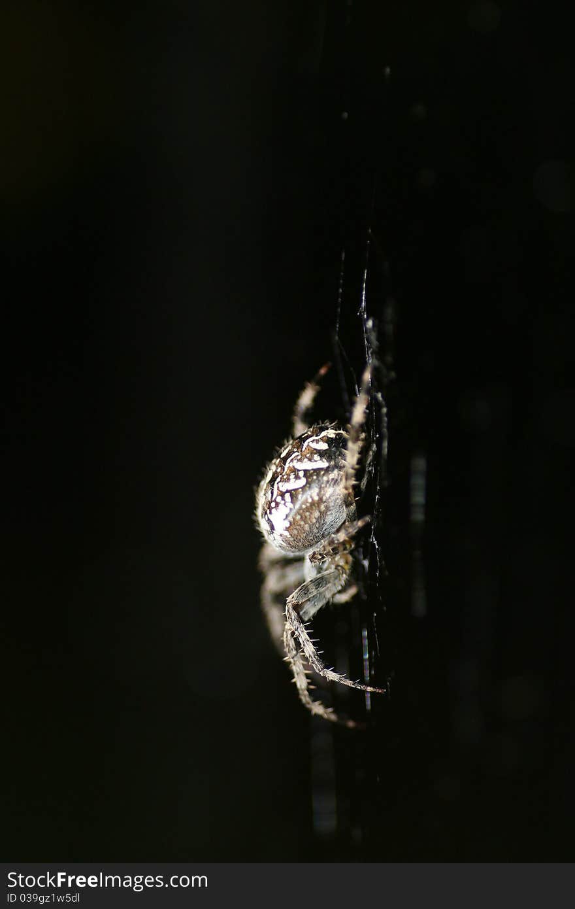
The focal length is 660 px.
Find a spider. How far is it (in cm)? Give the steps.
Position in the image: (310, 535)
Endpoints: (302, 702), (323, 366)
Size in pixels = √((323 − 302)² + (702 − 366)²) = 337 px
Physical size ≈ 2.2 cm
Depth = focal length × physical size ÷ size in pixels = 660 × 2.2 ÷ 337 = 4.3 cm
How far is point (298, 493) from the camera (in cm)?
4.2
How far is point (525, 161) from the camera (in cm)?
5.6
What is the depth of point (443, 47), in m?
0.056
